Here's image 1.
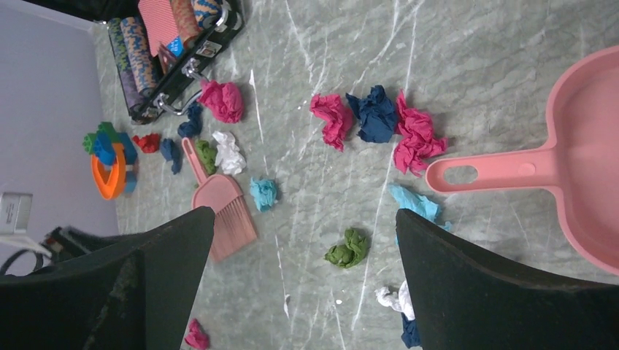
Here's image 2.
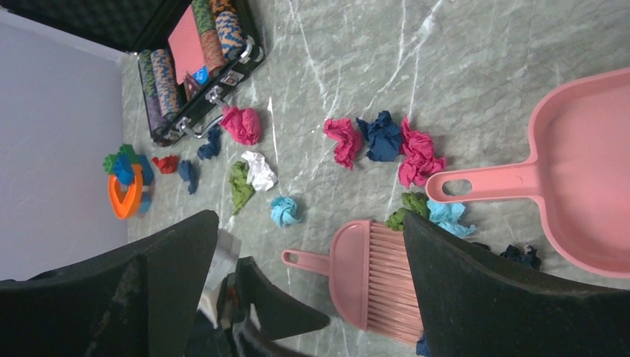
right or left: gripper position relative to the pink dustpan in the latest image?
left
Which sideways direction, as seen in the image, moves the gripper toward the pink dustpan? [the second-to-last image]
right
